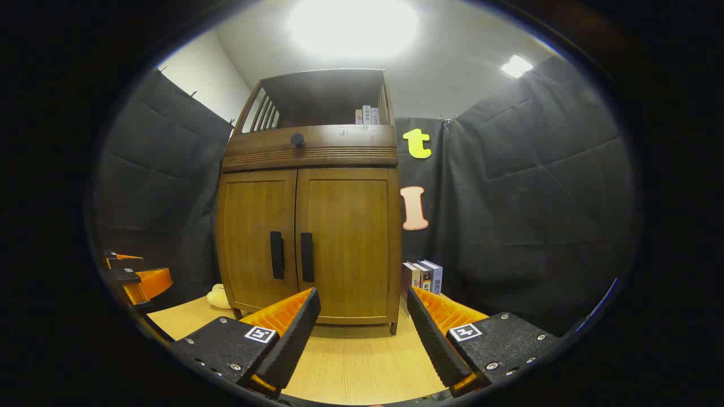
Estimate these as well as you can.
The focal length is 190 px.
[request] Tell me which of the point at <504, 202> and the point at <355, 144> is more distant from the lens.
[reply] the point at <504, 202>
[request] Ranking the point at <391, 185> and the point at <514, 213> by distance from the camera, which comes out farther?
[reply] the point at <514, 213>
[request] How far is the point at <259, 200> from me, looking through this camera? In centimetres, please.
[reply] 44.8 centimetres
[request] So how far away from us is the point at <250, 215> in this picture? In centimetres, please.
[reply] 44.0 centimetres
[request] Estimate depth: the point at <461, 254>. In centimetres, please.
[reply] 89.7 centimetres
[request] Estimate, in the real 3D scene, the distance from the point at <391, 185> to the point at <514, 213>. In centimetres, please.
[reply] 61.1 centimetres
[request] How long would a straight line from the point at <355, 144> to the point at <461, 254> be? In centimetres, please.
[reply] 87.6 centimetres
